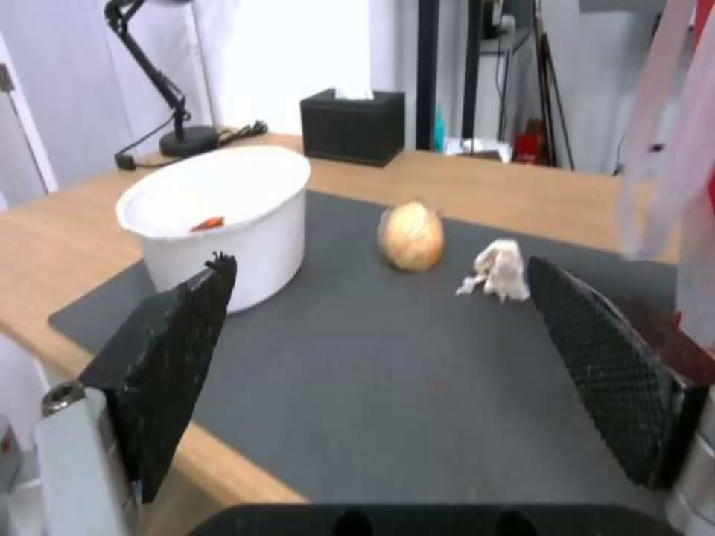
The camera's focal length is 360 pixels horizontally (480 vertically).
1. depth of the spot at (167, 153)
89.2 centimetres
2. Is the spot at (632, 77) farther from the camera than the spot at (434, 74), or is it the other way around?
the spot at (632, 77)
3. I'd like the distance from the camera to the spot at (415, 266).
45.1 centimetres
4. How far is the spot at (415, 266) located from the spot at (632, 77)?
286.5 centimetres
